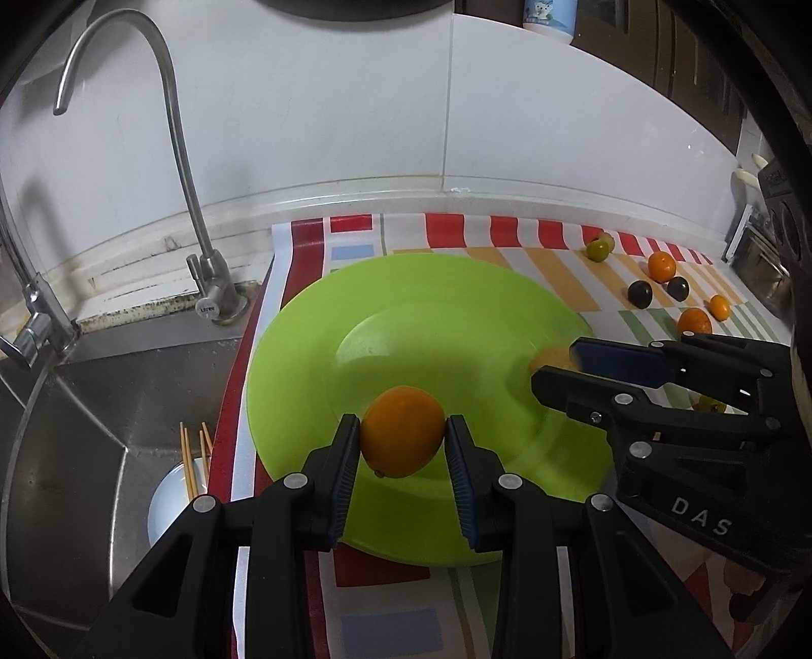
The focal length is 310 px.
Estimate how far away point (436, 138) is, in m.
0.262
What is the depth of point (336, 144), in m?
0.252
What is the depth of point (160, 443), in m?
0.166
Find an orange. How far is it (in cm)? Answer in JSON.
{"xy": [402, 431], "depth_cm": 10.9}
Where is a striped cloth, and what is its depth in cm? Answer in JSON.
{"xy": [508, 233], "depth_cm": 31.9}
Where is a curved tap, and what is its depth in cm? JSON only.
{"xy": [178, 150], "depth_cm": 14.3}
